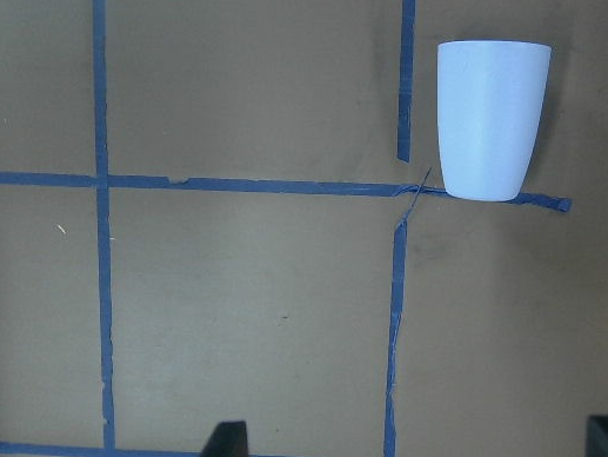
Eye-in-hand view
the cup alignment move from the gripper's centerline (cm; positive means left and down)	(-6, -14)
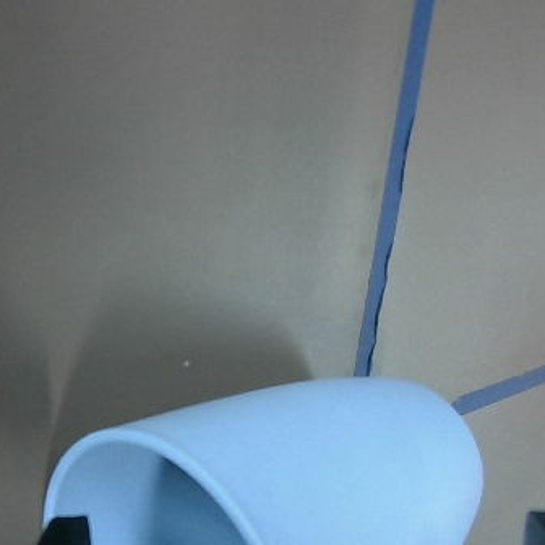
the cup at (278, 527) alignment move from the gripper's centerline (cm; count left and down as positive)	(+1, -1)
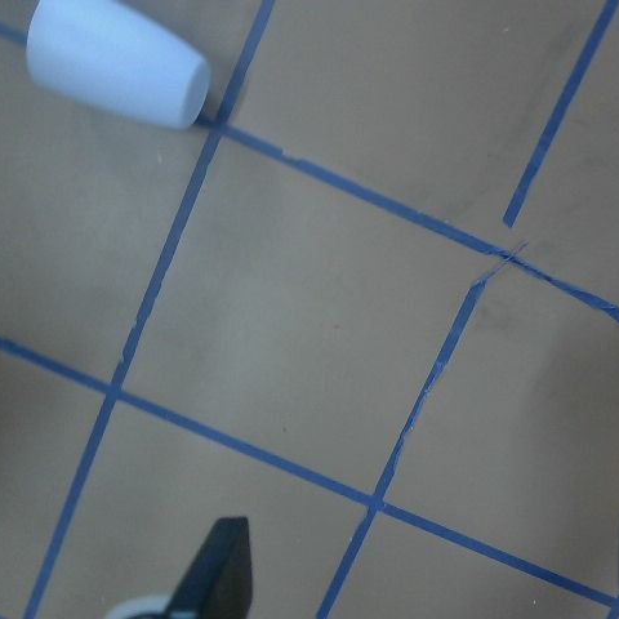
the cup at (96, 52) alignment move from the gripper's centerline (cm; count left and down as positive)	(+21, -21)
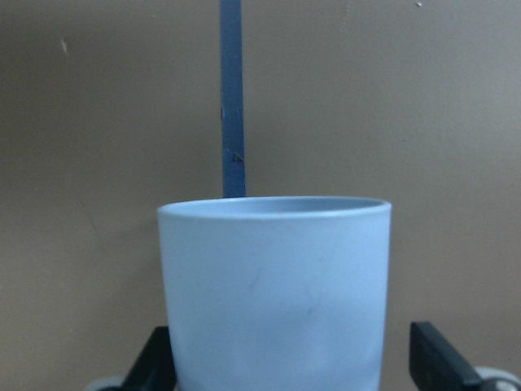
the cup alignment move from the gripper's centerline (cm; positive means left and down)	(+1, -4)
